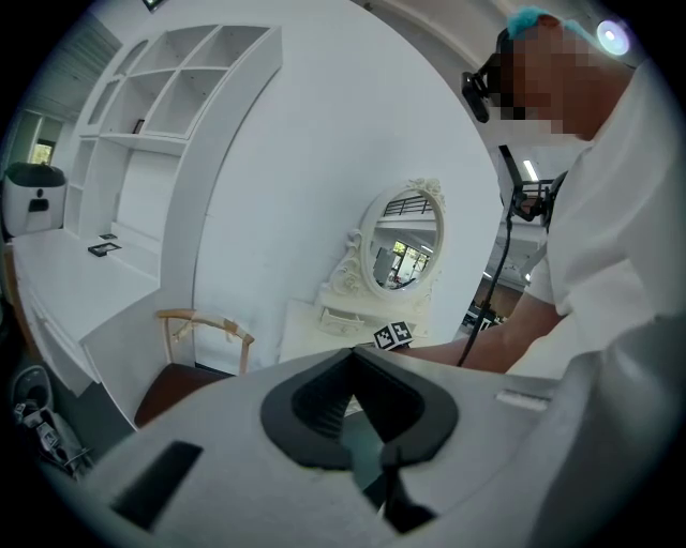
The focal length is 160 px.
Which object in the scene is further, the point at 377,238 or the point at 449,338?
the point at 449,338

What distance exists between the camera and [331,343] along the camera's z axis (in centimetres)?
61.1

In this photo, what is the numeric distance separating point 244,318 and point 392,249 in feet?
3.121

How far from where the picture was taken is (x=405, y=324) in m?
0.423

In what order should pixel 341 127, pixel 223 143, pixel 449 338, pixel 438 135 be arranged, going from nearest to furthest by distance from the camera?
pixel 223 143
pixel 341 127
pixel 438 135
pixel 449 338

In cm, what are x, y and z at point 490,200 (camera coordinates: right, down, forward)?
(125.2, -63.8, 107.1)

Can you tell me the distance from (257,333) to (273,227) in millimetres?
622

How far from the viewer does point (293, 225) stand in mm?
762

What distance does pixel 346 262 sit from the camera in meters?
0.811

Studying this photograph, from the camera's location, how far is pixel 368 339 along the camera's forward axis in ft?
2.409

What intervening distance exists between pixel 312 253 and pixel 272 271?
0.230 m

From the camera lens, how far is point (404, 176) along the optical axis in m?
0.801

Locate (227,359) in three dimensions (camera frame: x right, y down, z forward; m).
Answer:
(-0.813, 0.587, 0.879)

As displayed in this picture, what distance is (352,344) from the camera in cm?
65.3

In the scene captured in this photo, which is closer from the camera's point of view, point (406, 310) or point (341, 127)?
point (341, 127)

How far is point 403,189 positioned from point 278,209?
0.646 metres

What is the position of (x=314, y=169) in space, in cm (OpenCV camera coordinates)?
(-15.9, -50.7, 70.3)

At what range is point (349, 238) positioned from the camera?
0.806m

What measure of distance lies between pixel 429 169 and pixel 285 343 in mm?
1169

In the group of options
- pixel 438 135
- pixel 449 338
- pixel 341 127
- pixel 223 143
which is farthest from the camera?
pixel 449 338

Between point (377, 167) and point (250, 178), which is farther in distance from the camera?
point (377, 167)

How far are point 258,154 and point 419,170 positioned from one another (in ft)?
2.873

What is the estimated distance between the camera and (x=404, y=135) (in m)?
0.736
